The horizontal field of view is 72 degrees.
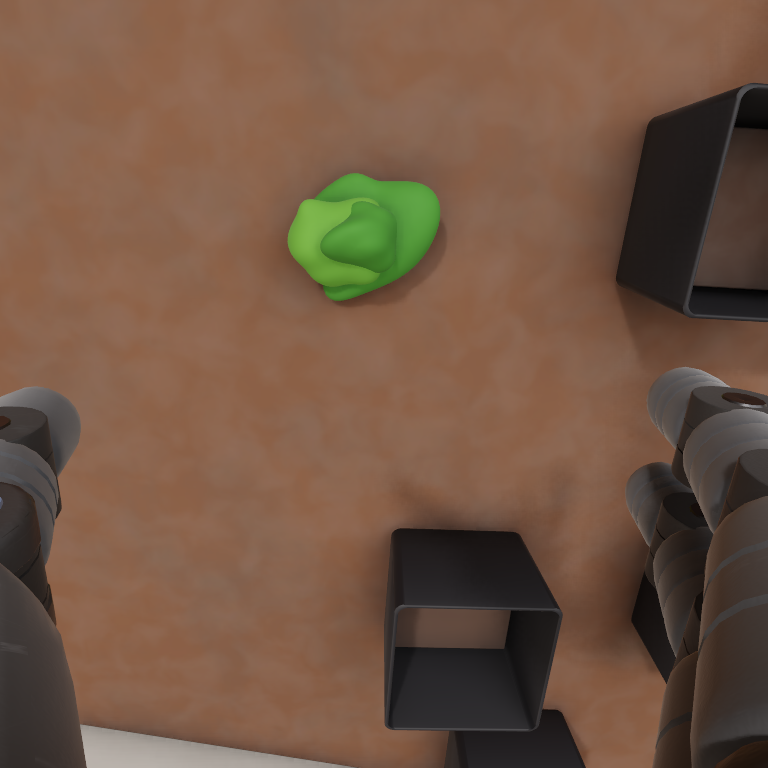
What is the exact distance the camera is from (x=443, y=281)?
519 millimetres

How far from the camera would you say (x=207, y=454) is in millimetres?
572

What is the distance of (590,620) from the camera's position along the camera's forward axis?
2.196 ft

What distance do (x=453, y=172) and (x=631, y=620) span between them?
1.895ft

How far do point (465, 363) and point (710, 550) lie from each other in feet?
1.54

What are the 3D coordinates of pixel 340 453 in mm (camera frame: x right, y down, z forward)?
(-47, 76, 578)

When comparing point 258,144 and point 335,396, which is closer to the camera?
point 258,144

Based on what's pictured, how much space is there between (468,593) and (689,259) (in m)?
0.35

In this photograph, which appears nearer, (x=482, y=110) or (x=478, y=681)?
(x=482, y=110)

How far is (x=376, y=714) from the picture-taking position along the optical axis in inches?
27.95

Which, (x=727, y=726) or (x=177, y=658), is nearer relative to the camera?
(x=727, y=726)

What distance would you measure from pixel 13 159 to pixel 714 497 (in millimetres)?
580

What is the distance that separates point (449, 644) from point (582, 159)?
0.54 m

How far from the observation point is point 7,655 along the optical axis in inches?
2.46

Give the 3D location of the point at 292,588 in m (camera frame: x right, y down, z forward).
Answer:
(-0.110, 0.245, 0.636)

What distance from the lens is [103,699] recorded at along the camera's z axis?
68.3 cm

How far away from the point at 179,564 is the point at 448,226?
1.582 feet

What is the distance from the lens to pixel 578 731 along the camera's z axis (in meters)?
0.73

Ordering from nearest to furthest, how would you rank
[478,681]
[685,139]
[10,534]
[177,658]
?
[10,534]
[685,139]
[478,681]
[177,658]

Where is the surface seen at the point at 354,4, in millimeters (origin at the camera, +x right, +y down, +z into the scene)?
(-24, -315, 440)

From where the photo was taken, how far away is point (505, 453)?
1.920 feet

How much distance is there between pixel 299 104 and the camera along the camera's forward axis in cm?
46.3

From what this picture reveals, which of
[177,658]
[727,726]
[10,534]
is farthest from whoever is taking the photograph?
[177,658]
